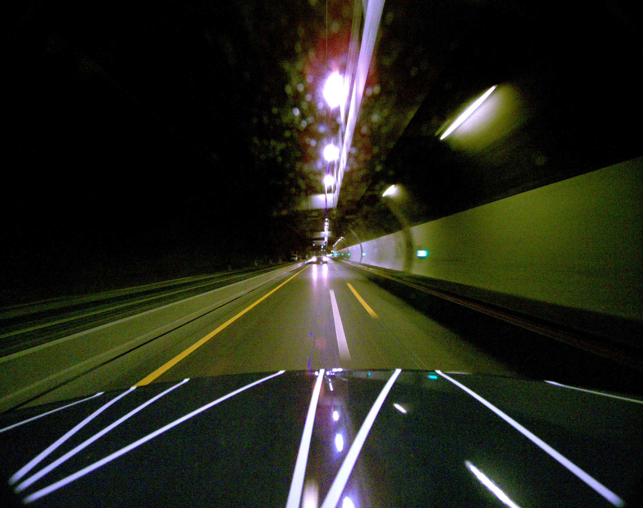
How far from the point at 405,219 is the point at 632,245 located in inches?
429

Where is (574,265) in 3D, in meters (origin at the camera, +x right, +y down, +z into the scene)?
(5.89, 0.20, 5.27)

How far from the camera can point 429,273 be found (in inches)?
484

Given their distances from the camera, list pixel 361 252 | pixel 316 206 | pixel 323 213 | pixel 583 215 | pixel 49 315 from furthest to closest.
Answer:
pixel 361 252
pixel 323 213
pixel 316 206
pixel 49 315
pixel 583 215

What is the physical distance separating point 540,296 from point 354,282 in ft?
25.0

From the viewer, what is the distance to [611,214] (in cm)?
459

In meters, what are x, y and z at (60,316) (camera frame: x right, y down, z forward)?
(-8.18, 1.86, 7.05)

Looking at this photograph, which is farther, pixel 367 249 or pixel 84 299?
pixel 367 249

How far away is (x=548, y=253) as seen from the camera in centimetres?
592

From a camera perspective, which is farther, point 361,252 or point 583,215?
point 361,252

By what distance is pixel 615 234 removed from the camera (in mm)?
4530

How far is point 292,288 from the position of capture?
11.2m

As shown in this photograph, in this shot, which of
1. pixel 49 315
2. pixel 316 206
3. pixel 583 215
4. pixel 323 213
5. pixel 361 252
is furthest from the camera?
pixel 361 252

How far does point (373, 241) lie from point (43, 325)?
81.3 ft

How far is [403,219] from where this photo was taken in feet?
49.8

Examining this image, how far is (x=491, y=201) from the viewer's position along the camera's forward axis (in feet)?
24.5

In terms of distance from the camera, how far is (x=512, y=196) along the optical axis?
262 inches

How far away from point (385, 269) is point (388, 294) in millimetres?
11630

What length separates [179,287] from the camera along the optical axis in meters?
13.4

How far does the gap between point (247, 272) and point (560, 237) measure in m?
22.6

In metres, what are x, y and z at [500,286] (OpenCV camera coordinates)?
(5.77, 0.97, 7.31)

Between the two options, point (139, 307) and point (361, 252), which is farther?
point (361, 252)

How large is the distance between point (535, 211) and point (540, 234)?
645mm
